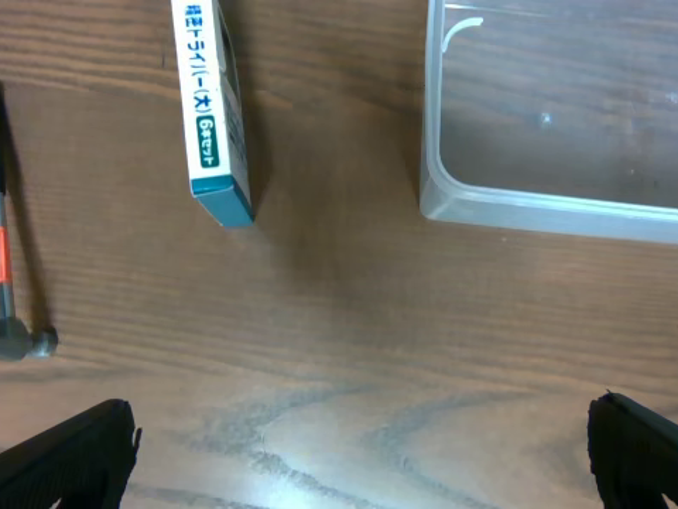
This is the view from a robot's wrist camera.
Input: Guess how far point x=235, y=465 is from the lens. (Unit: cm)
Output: Estimated at 28.1 centimetres.
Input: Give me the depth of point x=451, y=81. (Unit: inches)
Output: Around 12.6 inches.
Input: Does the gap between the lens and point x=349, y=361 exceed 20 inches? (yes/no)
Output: No
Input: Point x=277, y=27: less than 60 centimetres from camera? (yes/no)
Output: Yes
